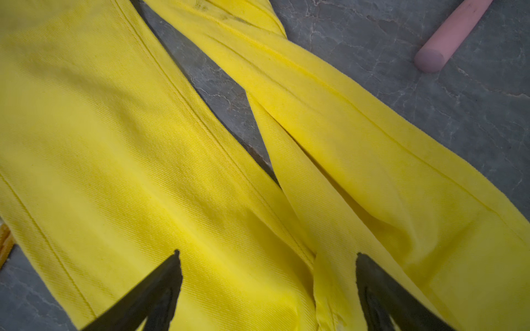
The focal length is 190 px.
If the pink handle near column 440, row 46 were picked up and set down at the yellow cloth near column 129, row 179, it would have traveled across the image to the left.
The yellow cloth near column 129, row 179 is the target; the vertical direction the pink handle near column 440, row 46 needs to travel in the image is down.
